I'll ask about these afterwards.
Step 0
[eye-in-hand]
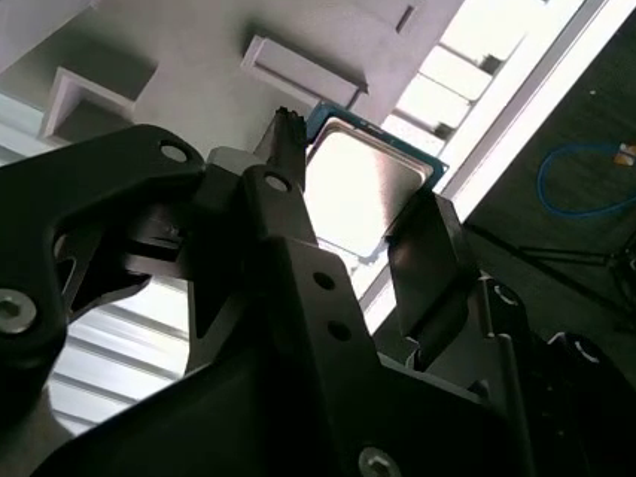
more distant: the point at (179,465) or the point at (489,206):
the point at (489,206)
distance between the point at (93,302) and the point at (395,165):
3.2 inches
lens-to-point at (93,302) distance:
4.1 inches
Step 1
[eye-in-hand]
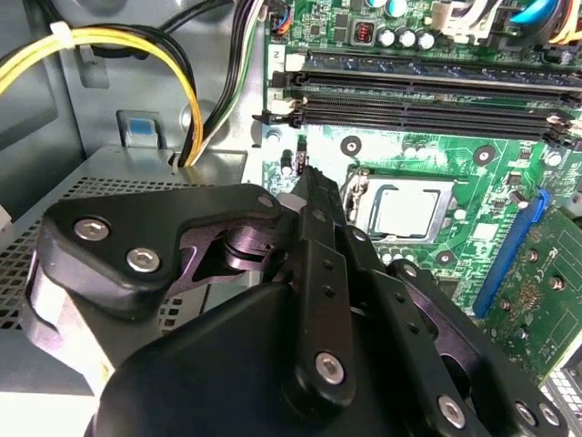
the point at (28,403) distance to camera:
3.6 inches
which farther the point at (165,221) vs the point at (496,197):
the point at (496,197)
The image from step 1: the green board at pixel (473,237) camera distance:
9.2 inches
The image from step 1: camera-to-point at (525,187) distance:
8.3 inches
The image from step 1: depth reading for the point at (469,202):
8.6 inches
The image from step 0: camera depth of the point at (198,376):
3.0 inches
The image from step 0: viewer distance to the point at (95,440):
2.4 inches
